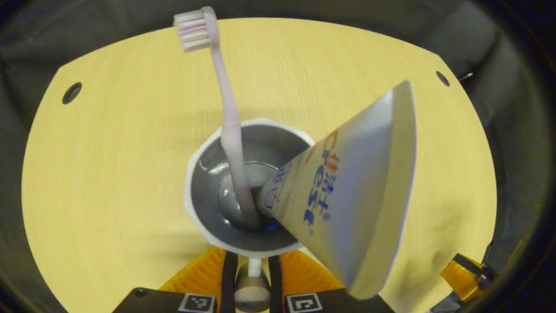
Find the depth of the point at [185, 62]. A rough figure will do. Tell me briefly.
=> Estimated at 232 millimetres.
What is the true 3D distance from the point at [104, 180] to the point at [162, 295]? A rough figure will do. Tell me briefly.
=> Looks like 194 millimetres.
Checking: how far is the point at [122, 88] from the point at [190, 150]? A rough figure will do. Tell me briefly.
=> approx 168 millimetres
